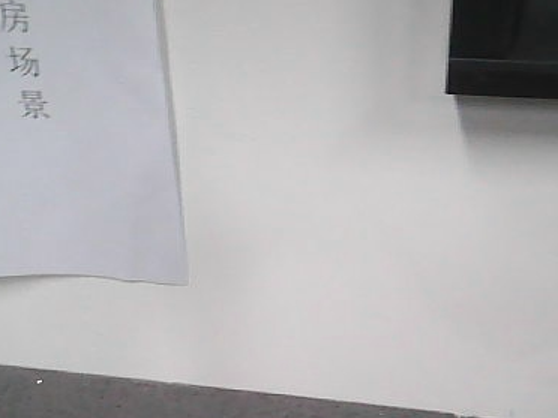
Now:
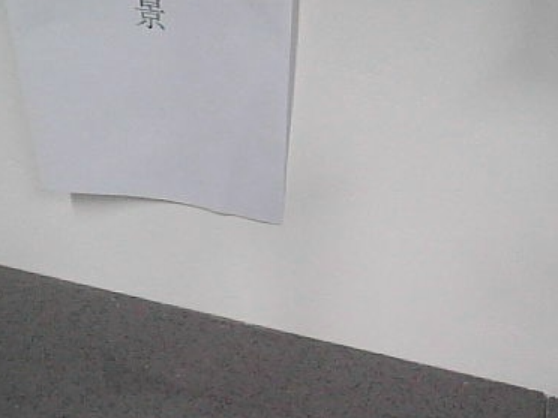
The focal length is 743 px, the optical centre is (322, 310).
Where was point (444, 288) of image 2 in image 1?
[349, 326]
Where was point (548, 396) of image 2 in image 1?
[458, 416]
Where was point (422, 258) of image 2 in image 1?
[324, 301]
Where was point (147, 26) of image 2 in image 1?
[33, 116]
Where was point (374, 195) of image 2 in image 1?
[271, 247]
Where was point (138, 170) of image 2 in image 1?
[45, 247]
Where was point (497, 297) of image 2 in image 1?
[397, 329]
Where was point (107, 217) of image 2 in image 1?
[20, 296]
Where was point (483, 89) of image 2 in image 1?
[353, 142]
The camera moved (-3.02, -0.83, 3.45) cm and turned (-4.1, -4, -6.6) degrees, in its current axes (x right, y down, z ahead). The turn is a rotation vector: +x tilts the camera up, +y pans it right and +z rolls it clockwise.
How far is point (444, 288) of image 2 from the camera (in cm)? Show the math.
Same point in image 1: (349, 326)
Lens distortion: small
With the camera's turn undone = (349, 326) rotated by (4.1, 4, 6.6) degrees = (402, 279)
Disparity in x = 402 − 444 = -42 px
Pixels from centre = 402 − 322 = 80 px
Depth = (focal length × move right − pixels from centre × move ahead) / disparity = (743 × (-3.02) − 80 × 3.45) / (-42) = (-2243.86 − 276) / (-42) = -2519.86 / (-42) = 60.0 cm
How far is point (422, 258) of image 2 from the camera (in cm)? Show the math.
Same point in image 1: (324, 301)
Lens distortion: small
With the camera's turn undone = (324, 301) rotated by (4.1, 4, 6.6) degrees = (380, 251)
Disparity in x = 380 − 422 = -42 px
Pixels from centre = 380 − 322 = 58 px
Depth = (focal length × move right − pixels from centre × move ahead) / disparity = (743 × (-3.02) − 58 × 3.45) / (-42) = (-2243.86 − 200.1) / (-42) = -2443.96 / (-42) = 58.2 cm
